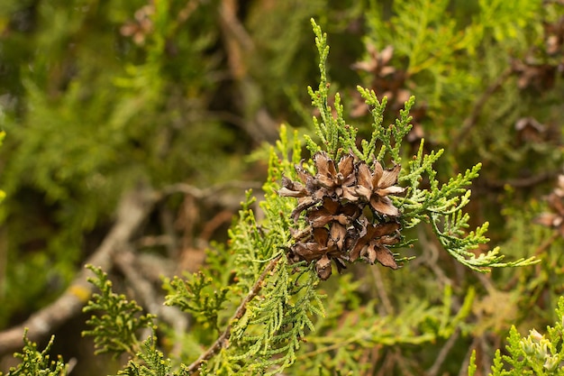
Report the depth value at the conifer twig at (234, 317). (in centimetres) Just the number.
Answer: 28.6
